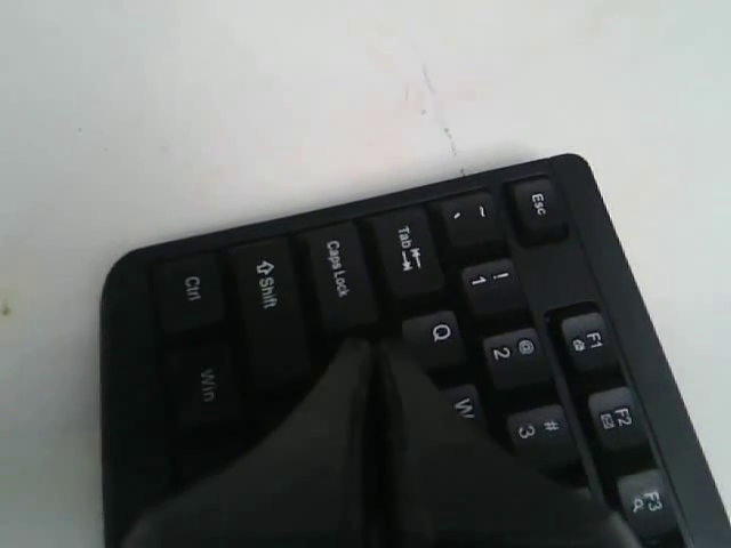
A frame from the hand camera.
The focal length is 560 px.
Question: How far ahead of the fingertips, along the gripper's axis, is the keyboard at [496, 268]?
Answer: 0.036 metres ahead.

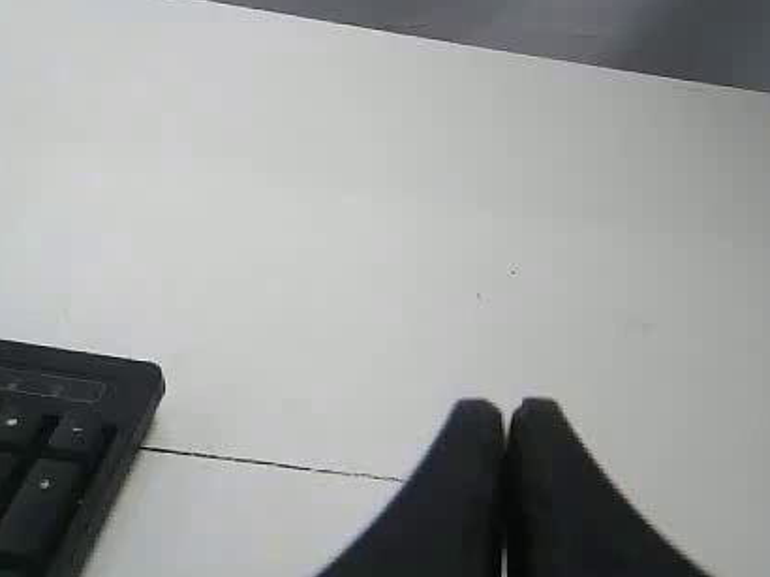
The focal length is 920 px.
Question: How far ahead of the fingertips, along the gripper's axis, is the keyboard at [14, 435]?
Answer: 0.156 metres ahead.

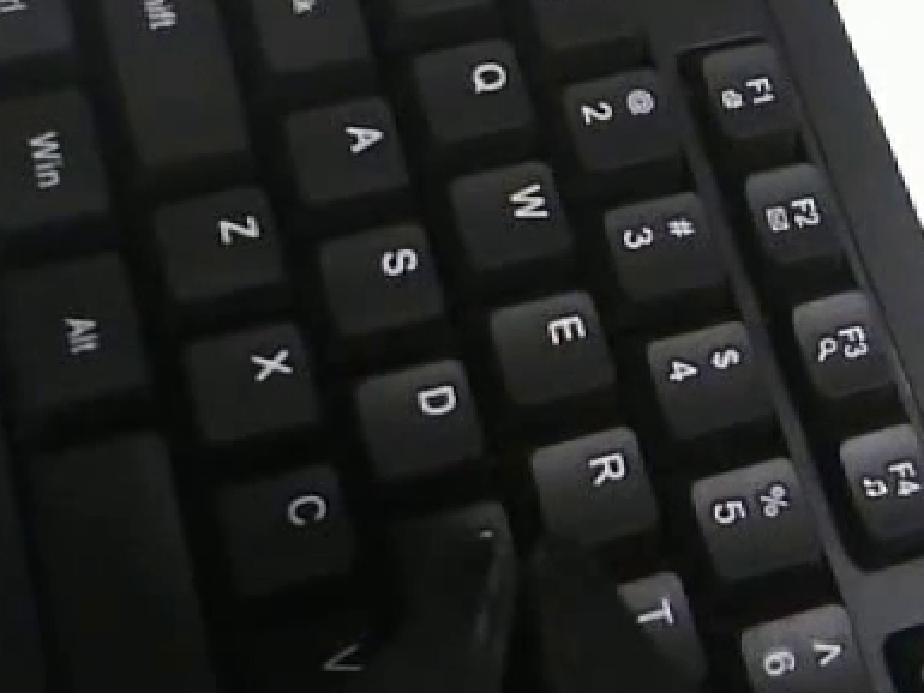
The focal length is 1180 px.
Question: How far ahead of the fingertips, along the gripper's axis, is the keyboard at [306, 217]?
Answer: 0.052 metres ahead.

